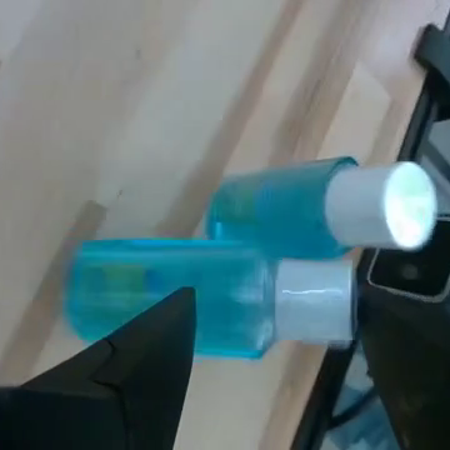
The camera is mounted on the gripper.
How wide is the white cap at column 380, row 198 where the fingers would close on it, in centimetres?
I'd put it at 2.2 centimetres.
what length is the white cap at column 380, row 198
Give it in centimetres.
That's around 3.0 centimetres.
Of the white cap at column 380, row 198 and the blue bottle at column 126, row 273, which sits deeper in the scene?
The blue bottle is the farther one.
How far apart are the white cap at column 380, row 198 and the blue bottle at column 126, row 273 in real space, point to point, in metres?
roughly 0.081 metres
